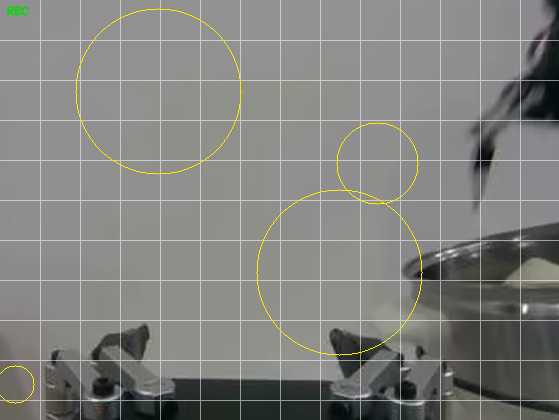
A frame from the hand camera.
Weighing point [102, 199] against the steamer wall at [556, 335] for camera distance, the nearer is the steamer wall at [556, 335].
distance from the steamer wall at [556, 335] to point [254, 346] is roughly 499 mm
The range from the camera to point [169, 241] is 700 mm.
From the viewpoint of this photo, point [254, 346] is 708 mm away.
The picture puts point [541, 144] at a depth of 714 mm.
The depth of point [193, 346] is 705 mm.
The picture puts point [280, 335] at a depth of 708 mm.
